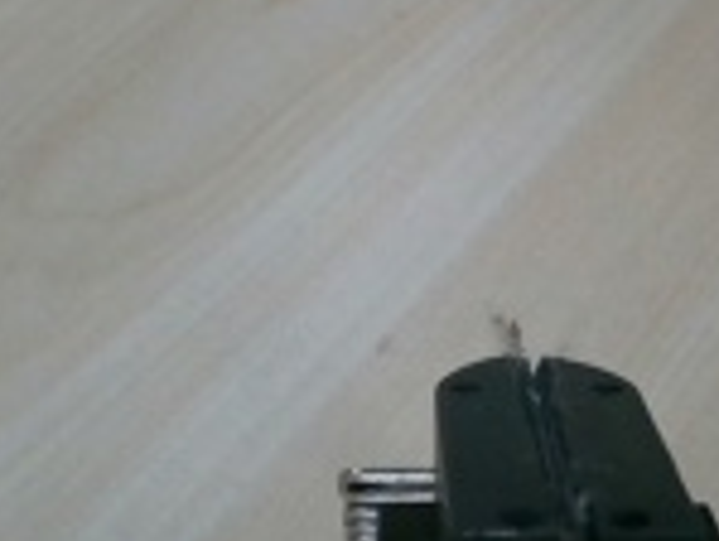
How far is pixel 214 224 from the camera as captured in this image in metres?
0.22

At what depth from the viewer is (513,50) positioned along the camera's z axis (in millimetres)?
237

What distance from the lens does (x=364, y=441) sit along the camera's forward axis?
19.6 cm

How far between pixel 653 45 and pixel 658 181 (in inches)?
1.41

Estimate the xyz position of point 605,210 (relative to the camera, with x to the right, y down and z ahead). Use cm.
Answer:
(5.2, -1.3, 22.0)

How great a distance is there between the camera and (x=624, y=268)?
21.4 centimetres

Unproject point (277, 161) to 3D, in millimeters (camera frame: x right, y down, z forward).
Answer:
(-16, -22, 223)

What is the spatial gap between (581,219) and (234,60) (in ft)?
0.27

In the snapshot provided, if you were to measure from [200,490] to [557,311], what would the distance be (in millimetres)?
78

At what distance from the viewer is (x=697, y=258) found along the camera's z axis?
8.51 inches

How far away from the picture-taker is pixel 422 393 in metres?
0.20

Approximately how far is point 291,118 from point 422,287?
0.05 meters

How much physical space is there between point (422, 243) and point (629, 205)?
0.05 meters

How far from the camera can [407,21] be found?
0.787ft

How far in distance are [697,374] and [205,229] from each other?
0.337 feet

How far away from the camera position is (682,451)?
0.647ft

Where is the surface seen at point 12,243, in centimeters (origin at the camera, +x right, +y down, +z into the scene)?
(-6.7, -0.5, 21.2)

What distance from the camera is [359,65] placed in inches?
9.21
